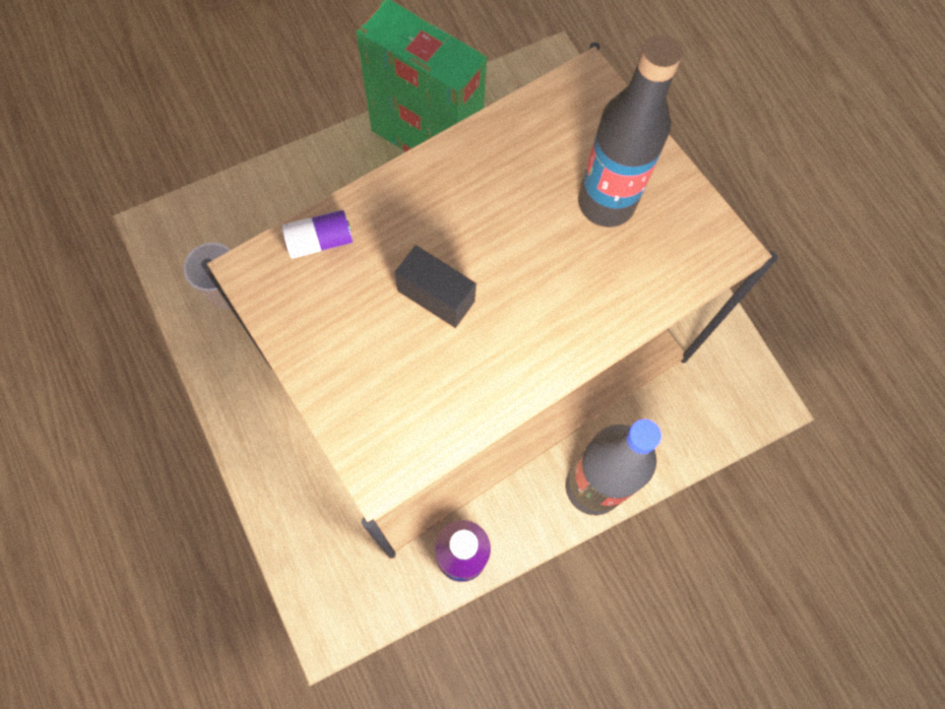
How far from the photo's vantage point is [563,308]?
0.811m

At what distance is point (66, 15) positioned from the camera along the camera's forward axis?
6.734ft

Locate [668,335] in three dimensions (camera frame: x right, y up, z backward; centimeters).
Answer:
(26.7, 2.6, -114.1)

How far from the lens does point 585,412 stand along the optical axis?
1.104 m

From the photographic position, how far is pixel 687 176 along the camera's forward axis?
2.822ft

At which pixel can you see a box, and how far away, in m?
[416, 76], 1.043 m

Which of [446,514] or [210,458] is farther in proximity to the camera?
[210,458]

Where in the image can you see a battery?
(317, 233)

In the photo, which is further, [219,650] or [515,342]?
[219,650]

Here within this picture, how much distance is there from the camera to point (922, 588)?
5.503 feet

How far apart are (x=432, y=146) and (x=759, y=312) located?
47.50 inches

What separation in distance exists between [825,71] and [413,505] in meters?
1.636

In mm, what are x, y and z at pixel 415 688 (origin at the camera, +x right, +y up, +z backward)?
(-108, -635, -1593)

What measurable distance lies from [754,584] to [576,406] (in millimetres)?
807

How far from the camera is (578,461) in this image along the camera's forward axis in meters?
0.991

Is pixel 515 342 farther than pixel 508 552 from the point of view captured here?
No

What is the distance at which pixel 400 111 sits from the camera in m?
1.145

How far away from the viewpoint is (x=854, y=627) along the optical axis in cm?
165.0

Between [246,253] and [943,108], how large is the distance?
1.895 meters
